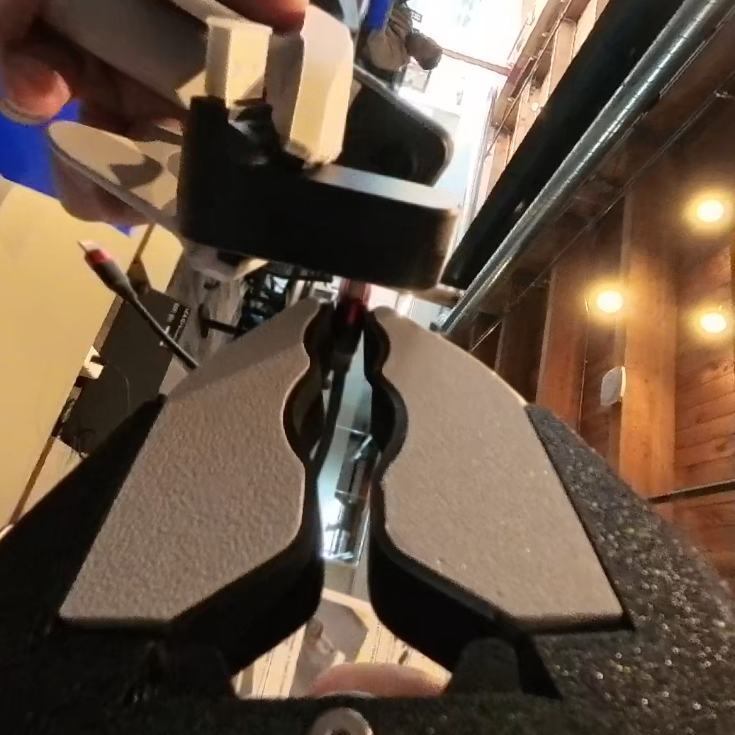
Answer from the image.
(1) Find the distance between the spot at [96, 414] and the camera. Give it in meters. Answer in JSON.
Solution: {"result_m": 0.758}
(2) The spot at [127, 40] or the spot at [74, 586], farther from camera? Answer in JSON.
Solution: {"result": "spot at [127, 40]"}
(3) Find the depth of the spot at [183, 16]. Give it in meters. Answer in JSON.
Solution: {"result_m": 0.173}
